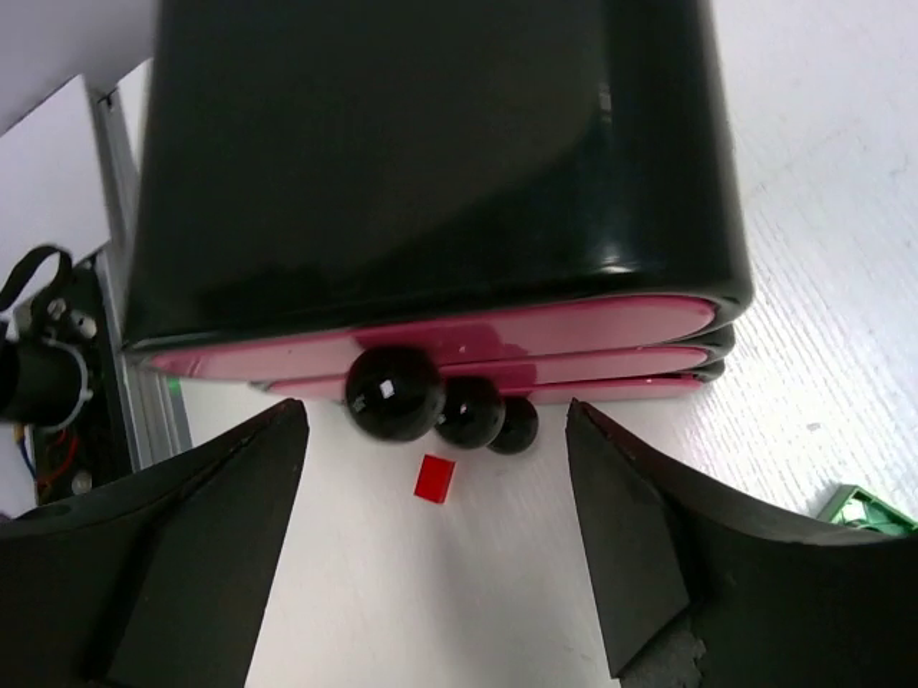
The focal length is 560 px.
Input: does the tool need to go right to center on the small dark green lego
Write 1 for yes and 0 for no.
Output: 1
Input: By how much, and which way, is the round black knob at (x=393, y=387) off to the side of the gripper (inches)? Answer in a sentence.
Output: In the left-right direction, the round black knob at (x=393, y=387) is displaced from the claw by 0.5 inches left.
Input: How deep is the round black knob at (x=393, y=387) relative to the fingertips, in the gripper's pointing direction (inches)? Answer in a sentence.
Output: Projected onto the approach axis, the distance from the fingertips to the round black knob at (x=393, y=387) comes to 0.4 inches.
